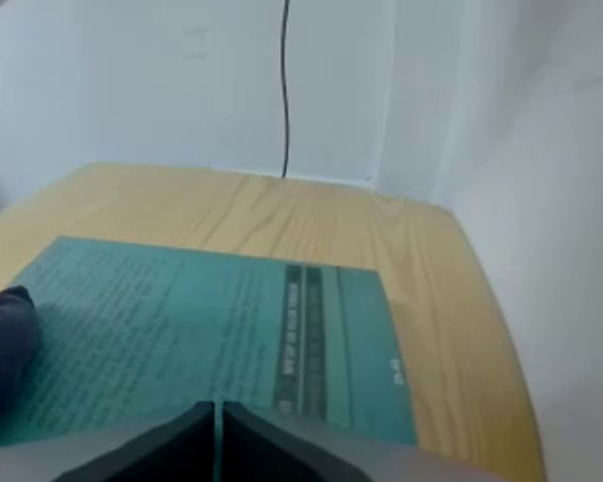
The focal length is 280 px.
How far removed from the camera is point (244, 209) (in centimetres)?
33.4

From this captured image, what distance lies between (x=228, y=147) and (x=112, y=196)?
1.020 feet

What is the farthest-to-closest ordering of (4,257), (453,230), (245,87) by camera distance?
(245,87)
(453,230)
(4,257)

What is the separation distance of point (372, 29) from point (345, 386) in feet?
1.784

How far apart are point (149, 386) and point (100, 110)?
751 mm

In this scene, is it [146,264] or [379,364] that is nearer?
[379,364]

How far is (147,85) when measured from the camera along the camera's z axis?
1.756ft

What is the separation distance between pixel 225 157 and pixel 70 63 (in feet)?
1.636

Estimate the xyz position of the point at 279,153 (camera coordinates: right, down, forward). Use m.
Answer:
(-0.040, -0.181, 0.583)

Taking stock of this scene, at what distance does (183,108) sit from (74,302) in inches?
21.72

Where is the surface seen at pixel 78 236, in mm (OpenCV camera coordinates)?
(-240, -9, 248)

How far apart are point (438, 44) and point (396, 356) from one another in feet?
1.554

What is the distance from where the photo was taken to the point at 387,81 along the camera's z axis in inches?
18.26

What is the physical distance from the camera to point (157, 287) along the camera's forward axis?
153 mm

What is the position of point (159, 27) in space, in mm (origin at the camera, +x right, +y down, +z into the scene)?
(-263, -459, 471)

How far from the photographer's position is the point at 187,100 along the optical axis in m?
0.548

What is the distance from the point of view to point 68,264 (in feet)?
0.502

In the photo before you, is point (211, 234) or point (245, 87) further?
point (245, 87)

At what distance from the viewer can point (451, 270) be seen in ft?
0.950

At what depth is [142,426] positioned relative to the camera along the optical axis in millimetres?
68

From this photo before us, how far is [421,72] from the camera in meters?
0.431

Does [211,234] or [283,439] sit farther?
[211,234]

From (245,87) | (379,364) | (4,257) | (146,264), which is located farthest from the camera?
(245,87)
